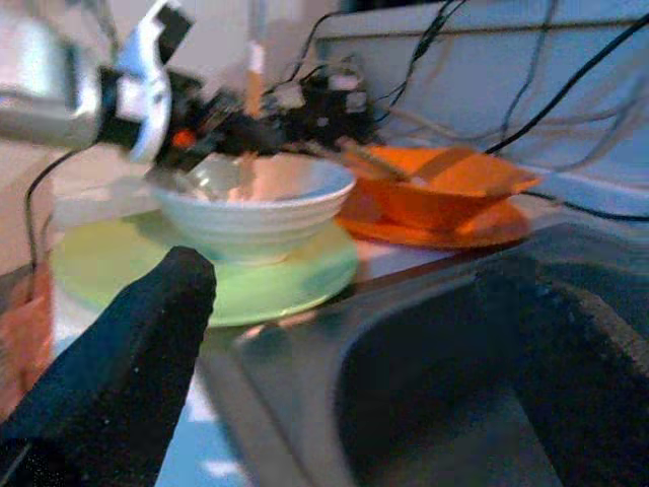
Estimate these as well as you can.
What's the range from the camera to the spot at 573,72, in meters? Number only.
0.445
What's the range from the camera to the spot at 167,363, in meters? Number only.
0.071
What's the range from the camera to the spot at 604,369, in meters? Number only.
0.064
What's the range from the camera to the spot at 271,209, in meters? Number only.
0.250
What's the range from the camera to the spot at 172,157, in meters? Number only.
0.270
